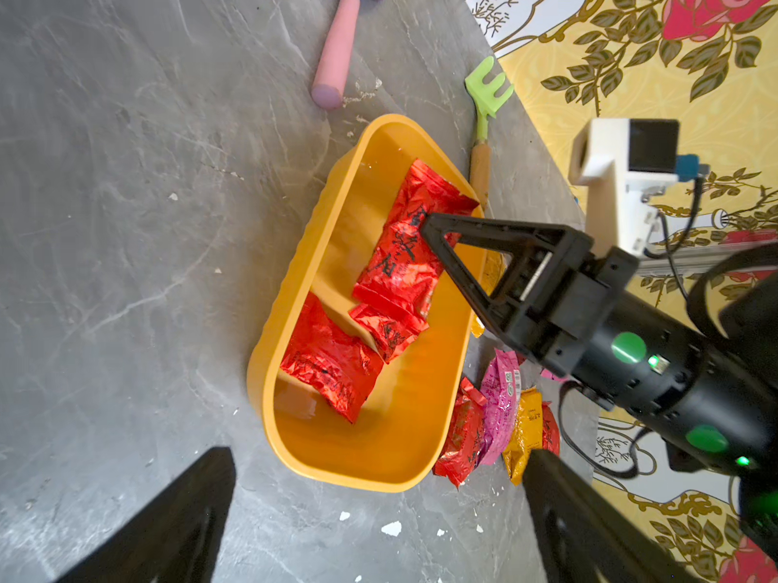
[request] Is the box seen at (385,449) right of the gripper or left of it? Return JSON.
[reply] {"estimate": "right"}
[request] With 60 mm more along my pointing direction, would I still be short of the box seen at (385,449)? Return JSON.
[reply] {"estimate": true}
